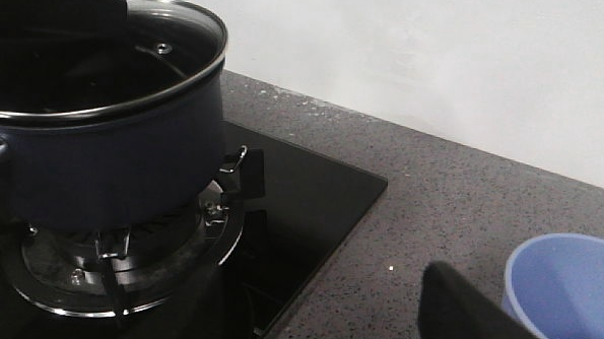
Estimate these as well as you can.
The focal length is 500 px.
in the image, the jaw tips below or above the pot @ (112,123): Below.
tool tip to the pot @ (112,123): 19 centimetres.
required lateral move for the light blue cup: Right.
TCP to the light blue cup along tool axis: 13 centimetres.
